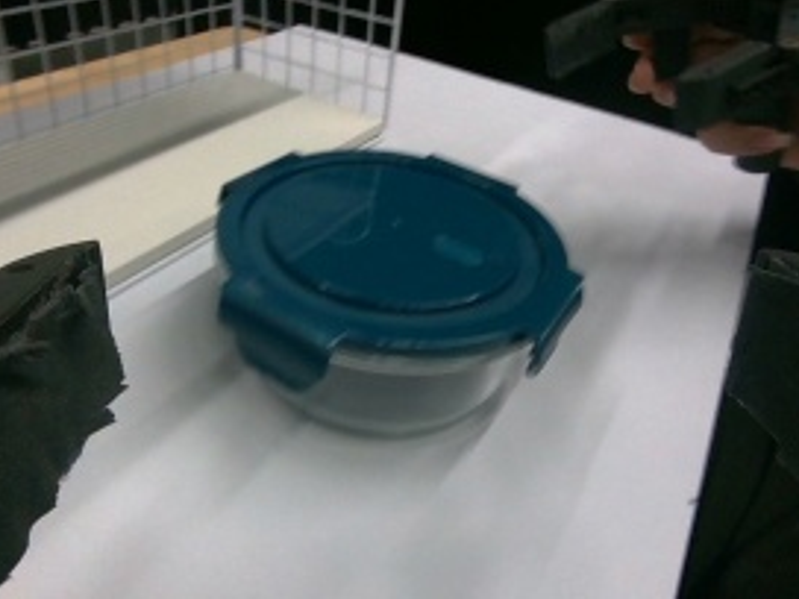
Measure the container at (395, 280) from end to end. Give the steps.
Real span ≈ 13.9 cm
Edge pixels: (221, 293), (583, 293)
Span in the image = 583 - 221 = 362 px
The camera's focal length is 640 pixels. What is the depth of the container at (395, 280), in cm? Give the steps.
Depth = focal length * real span / span in the image = 640 * 13.9 / 362 = 24.6 cm
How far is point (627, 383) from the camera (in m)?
0.302
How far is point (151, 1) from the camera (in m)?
0.562
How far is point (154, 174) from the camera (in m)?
0.395
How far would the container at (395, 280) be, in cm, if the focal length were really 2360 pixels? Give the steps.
Depth = focal length * real span / span in the image = 2360 * 13.9 / 362 = 90.6 cm
